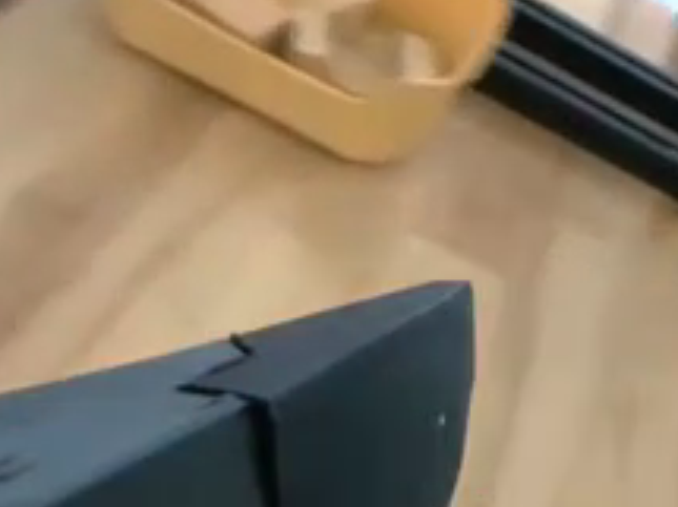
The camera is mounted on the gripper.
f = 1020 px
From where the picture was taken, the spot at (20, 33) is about 16.5 in away.
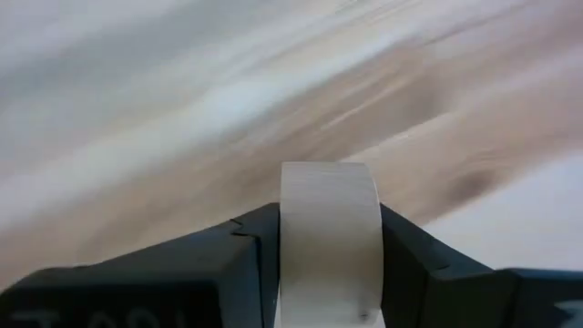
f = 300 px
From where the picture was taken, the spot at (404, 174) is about 5.4 in away.
